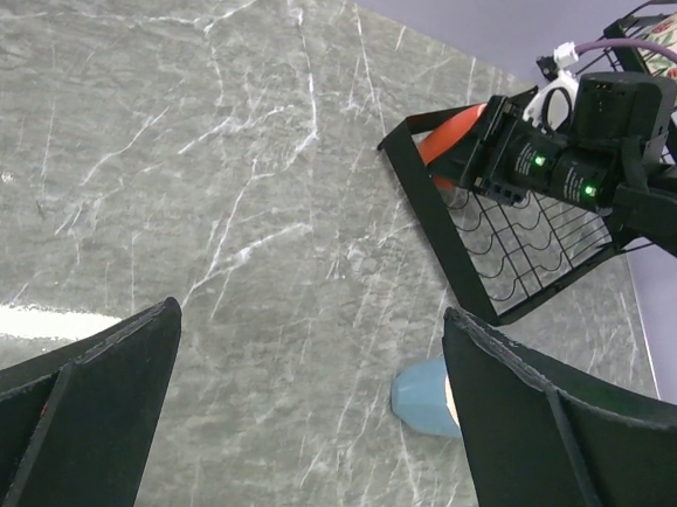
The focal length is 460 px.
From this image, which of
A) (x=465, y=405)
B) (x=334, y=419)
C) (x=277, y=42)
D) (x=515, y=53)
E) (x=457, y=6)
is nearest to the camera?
(x=465, y=405)

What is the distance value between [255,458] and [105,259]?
0.775ft

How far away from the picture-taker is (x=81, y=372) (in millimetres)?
90

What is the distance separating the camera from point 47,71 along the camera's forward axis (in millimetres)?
454

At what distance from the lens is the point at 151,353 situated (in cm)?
12.4

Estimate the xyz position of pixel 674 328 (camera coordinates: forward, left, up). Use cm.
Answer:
(80.7, -59.1, -13.3)

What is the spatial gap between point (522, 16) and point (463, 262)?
0.456 metres

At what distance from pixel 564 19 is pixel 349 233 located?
532 mm

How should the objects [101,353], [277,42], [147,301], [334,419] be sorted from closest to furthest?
[101,353] < [147,301] < [334,419] < [277,42]

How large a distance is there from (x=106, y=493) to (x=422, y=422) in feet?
1.336

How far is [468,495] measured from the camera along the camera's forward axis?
0.528 metres

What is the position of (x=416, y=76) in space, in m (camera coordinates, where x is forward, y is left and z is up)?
(0.721, -0.122, 0.278)

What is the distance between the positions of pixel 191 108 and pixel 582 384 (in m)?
0.518

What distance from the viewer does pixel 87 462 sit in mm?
92

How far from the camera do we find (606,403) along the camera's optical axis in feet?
0.243

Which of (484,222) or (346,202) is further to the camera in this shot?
(484,222)

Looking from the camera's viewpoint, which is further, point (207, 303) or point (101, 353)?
point (207, 303)

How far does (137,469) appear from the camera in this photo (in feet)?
0.383

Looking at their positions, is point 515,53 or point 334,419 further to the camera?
point 515,53

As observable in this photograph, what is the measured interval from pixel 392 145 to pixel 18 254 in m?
0.426

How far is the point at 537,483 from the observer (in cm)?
8.3

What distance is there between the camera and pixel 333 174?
583 millimetres

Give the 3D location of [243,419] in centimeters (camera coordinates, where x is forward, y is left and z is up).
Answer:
(43.8, 9.2, -16.1)
